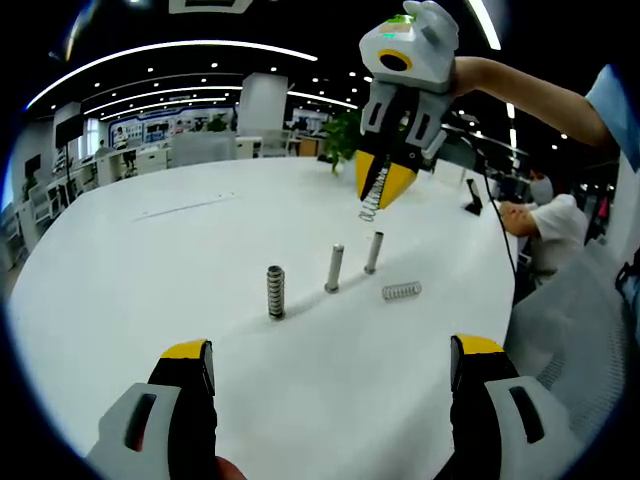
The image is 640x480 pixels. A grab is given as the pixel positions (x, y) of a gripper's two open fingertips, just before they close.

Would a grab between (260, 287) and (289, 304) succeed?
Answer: Yes

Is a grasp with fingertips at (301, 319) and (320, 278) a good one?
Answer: No

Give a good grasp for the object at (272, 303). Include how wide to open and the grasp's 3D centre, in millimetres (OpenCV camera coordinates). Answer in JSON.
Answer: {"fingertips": [[261, 317], [286, 277]], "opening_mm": 59, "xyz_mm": [-50, 49, 189]}

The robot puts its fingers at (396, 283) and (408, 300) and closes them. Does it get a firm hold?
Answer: Yes

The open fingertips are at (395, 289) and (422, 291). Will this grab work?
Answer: No

